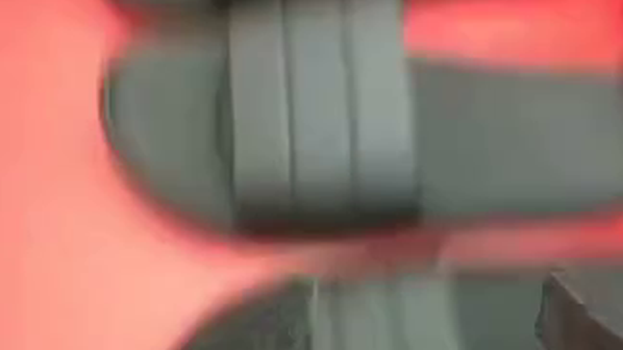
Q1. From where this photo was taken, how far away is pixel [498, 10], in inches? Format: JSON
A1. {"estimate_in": 14.3}

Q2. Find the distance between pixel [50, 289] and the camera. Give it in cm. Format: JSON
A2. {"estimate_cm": 29.4}

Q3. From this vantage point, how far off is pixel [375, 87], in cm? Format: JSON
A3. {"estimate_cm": 27.4}

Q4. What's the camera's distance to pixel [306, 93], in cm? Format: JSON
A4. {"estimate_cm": 27.7}

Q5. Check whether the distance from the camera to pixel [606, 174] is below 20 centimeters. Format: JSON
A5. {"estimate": false}

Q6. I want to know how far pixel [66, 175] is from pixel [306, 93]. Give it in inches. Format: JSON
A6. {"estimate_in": 5.0}

